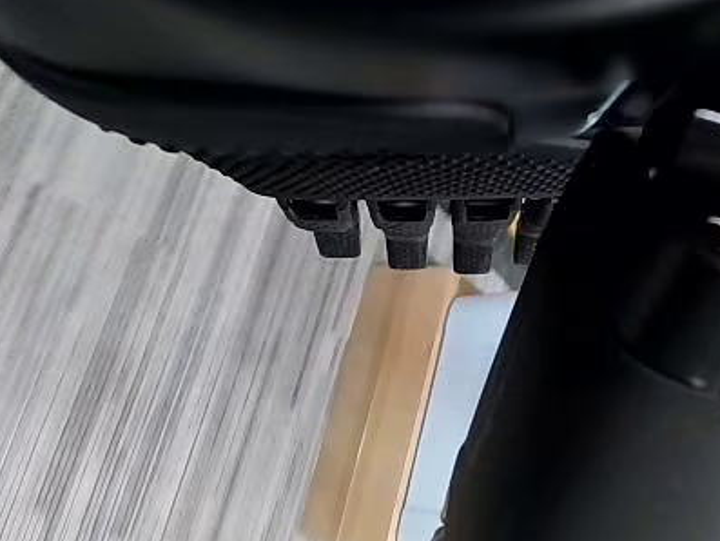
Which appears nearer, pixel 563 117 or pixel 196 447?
pixel 563 117

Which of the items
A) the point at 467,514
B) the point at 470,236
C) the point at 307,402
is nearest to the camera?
the point at 467,514

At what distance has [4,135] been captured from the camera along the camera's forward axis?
62.9cm

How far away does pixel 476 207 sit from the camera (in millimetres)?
136

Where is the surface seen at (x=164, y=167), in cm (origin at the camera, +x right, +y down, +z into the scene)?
(-24.1, -12.7, 75.8)

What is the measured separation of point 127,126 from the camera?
0.07 meters

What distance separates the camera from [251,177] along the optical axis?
0.299 feet

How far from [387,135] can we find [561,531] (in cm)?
5.1

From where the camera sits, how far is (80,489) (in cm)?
69.4

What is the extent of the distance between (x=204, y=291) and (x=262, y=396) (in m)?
0.20

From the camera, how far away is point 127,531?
0.74 metres

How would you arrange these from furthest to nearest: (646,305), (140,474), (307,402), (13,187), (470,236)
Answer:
1. (307,402)
2. (140,474)
3. (13,187)
4. (470,236)
5. (646,305)

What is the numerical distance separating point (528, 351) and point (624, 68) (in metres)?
0.03

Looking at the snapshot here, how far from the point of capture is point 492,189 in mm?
96

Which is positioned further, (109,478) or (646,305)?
(109,478)

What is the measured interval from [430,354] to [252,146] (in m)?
0.86

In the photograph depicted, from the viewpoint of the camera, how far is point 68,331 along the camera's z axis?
0.68 m

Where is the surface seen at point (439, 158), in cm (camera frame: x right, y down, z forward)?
(1.2, -1.6, 7.9)

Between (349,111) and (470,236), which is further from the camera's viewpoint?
(470,236)

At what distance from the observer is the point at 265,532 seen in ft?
2.94

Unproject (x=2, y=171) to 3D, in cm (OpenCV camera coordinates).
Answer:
(-35.2, -9.7, 62.8)

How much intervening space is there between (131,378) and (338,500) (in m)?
0.39

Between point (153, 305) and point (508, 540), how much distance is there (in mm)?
744
